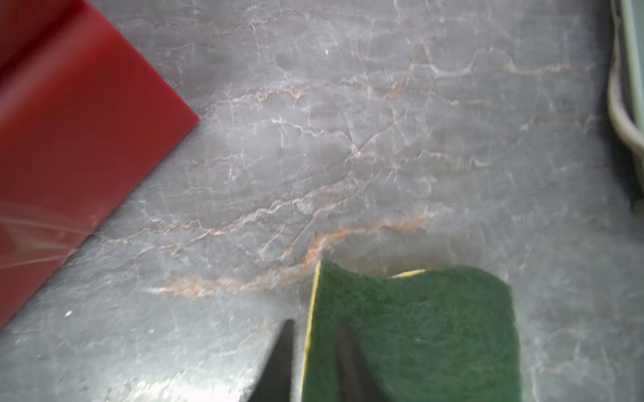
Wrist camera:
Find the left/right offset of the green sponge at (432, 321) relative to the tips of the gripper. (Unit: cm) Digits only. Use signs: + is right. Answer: +7.4
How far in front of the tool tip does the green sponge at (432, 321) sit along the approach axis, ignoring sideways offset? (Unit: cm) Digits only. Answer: 3.4
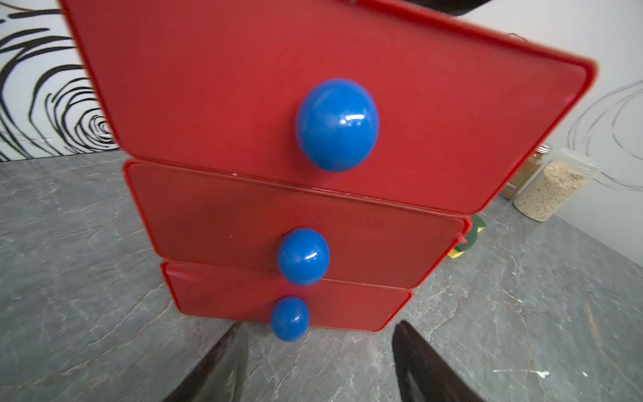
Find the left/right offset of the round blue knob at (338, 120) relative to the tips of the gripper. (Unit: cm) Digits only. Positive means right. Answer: +0.6
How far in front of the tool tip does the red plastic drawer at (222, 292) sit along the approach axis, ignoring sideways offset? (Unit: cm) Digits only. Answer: 6.4
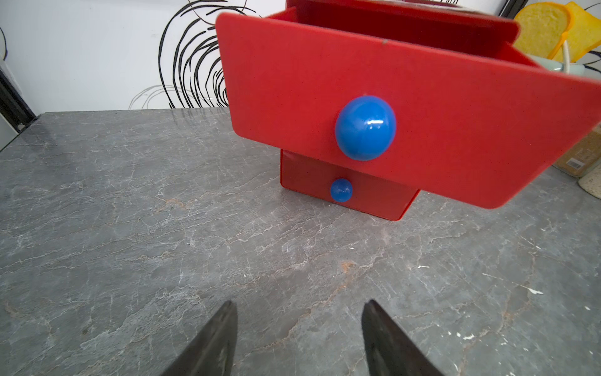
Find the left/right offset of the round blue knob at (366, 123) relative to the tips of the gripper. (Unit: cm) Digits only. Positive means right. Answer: +3.2
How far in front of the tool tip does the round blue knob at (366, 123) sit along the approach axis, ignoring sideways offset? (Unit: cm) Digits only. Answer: 3.9
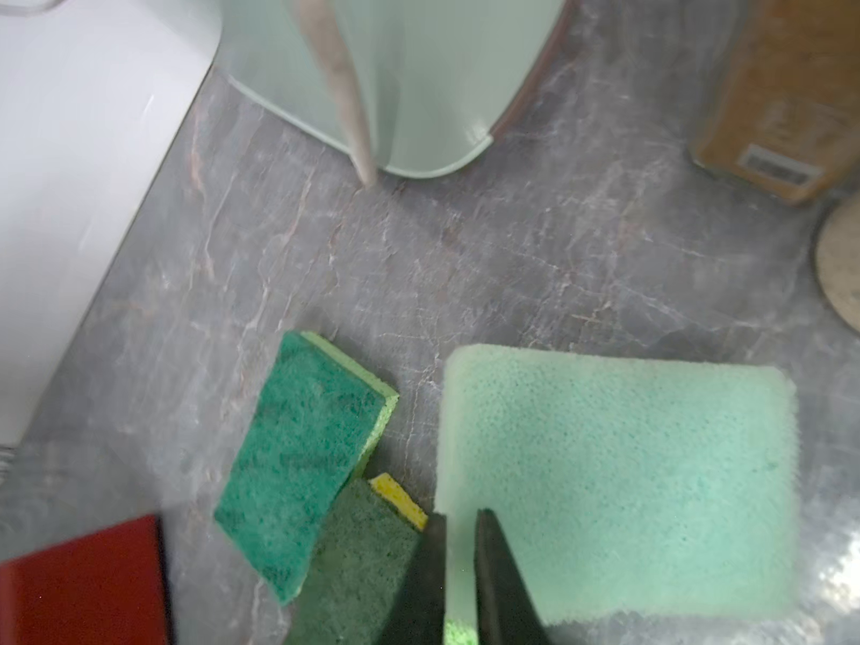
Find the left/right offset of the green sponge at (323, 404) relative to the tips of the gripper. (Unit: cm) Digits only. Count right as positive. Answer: -7.4
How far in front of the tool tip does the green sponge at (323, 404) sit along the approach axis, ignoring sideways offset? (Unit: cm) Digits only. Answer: 8.9
